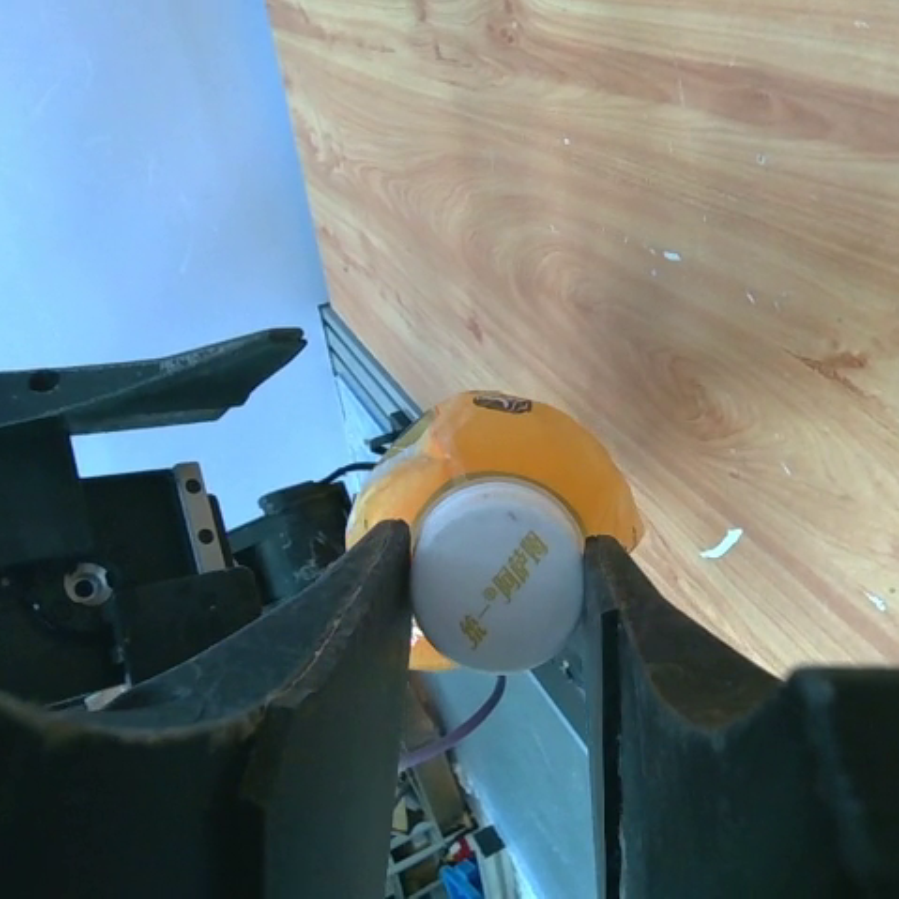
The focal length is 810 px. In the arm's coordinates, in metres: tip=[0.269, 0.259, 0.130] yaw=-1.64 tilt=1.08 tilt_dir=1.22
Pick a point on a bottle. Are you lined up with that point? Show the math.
Bottle: at (498, 477)
Where the gripper would land if lowered straight down: (601, 502)
Gap right in the image ≈ -0.004 m
Gap up in the image ≈ 0.013 m
Image right, in the arm's axes = (cos(yaw), sin(yaw)) = (cos(-1.64), sin(-1.64)) = (-0.069, -0.998)
Image up, in the arm's axes = (-sin(yaw), cos(yaw)) = (0.998, -0.069)
Move = gap right · image right + gap up · image up = -0.004 · (-0.069, -0.998) + 0.013 · (0.998, -0.069) = (0.013, 0.003) m
Goal = tip + move = (0.269, 0.259) + (0.013, 0.003) = (0.282, 0.262) m
Length of the move = √(0.013² + 0.003²) = 0.013 m
Lined up (within 0.02 m)? 0.013 < 0.02, so yes
